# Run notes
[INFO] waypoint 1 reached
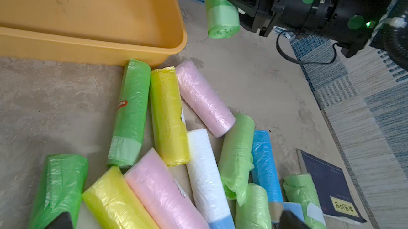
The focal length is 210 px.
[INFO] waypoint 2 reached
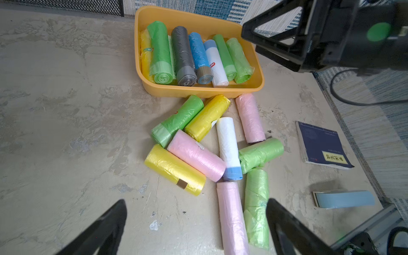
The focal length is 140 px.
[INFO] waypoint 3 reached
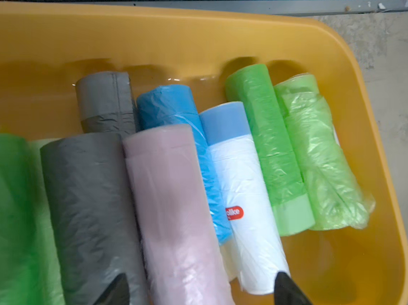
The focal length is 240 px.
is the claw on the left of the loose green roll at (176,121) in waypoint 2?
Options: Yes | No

No

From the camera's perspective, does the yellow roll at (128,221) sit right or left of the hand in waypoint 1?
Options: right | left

left

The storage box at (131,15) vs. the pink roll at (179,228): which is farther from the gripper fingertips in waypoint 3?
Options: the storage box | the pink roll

the storage box

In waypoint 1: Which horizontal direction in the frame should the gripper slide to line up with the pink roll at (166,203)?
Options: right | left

left

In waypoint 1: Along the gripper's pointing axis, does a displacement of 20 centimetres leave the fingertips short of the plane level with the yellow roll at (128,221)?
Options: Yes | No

No

